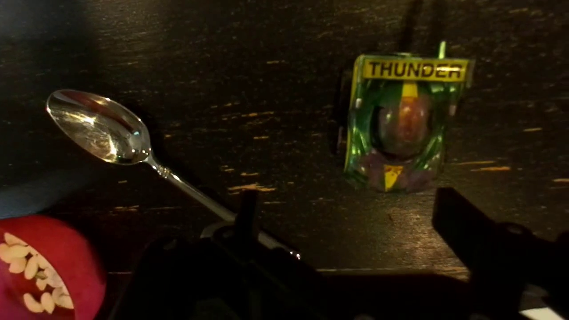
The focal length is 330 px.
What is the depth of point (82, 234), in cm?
25.1
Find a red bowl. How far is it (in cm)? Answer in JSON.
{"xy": [50, 236], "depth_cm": 23.0}
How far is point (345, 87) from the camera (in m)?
0.20
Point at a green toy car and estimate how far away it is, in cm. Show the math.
Location: (407, 87)
Edges: (386, 191), (416, 56)
Apparent size = √((416 - 386)² + (191 - 56)²) = 138 px
Physical size ≈ 7.1 cm
Depth = focal length × physical size / apparent size = 330 × 7.1 / 138 = 17.0 cm
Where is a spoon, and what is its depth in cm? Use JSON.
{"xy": [94, 119], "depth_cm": 20.9}
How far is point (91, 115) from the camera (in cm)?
20.8
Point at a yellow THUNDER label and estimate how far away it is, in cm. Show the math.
Location: (445, 70)
Edges: (362, 69), (466, 70)
Apparent size = √((466 - 362)² + (70 - 69)²) = 104 px
Physical size ≈ 4.6 cm
Depth = focal length × physical size / apparent size = 330 × 4.6 / 104 = 14.6 cm
